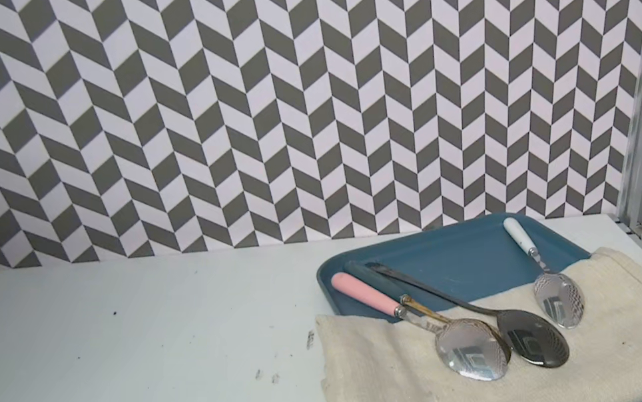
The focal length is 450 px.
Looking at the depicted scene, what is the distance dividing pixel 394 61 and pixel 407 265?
181mm

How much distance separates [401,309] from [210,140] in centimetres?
26.6

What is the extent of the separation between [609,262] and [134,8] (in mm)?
435

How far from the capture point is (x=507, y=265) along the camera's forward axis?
1.233 feet

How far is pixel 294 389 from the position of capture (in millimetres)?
303

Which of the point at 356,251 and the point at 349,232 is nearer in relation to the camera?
the point at 356,251

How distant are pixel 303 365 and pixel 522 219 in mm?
256

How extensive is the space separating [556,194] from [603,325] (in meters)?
0.26

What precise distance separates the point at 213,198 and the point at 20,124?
0.518ft

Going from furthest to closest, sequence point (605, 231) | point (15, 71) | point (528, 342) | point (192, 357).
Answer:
point (15, 71)
point (605, 231)
point (192, 357)
point (528, 342)

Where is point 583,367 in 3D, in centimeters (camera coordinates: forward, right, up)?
(22.4, 15.1, -9.0)

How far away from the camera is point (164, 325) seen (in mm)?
402

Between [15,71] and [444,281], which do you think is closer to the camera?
[444,281]

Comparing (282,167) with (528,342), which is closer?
(528,342)

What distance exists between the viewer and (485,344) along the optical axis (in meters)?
0.26

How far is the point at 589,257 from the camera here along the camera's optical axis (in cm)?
33.0

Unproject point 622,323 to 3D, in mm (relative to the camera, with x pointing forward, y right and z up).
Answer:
(231, 182, -67)

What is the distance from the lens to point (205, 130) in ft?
1.64

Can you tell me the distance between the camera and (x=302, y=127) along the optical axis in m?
0.48

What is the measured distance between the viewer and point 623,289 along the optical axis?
0.864 feet

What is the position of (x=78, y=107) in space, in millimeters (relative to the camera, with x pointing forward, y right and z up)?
(508, -202, 70)

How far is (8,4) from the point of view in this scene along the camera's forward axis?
480mm

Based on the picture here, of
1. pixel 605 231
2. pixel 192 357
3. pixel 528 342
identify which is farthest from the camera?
pixel 605 231
